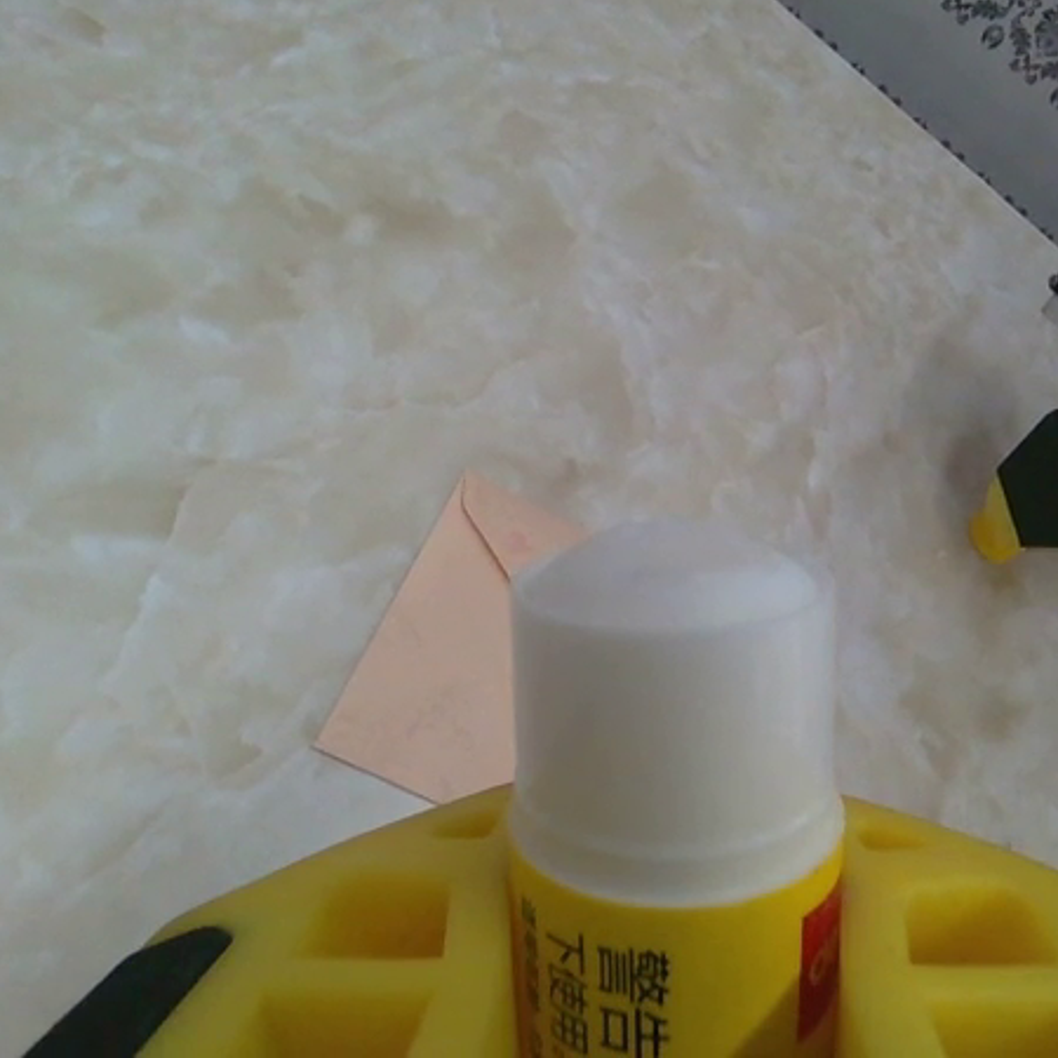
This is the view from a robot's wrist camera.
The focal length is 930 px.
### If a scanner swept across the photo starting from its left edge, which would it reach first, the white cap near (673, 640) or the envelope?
The envelope.

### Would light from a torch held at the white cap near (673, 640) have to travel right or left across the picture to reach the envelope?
Left.

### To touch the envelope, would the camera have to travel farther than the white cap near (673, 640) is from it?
Yes.

